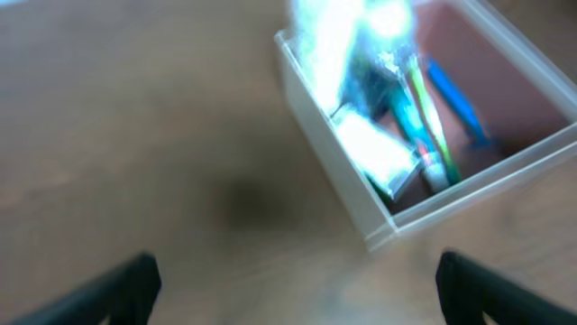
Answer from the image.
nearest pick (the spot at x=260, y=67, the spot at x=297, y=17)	The spot at x=297, y=17
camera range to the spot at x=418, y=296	25.8 cm
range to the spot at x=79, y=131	34.1 cm
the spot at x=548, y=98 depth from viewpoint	25.1 cm
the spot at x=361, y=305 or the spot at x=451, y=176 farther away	The spot at x=451, y=176
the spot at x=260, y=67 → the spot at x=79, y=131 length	22.8 cm
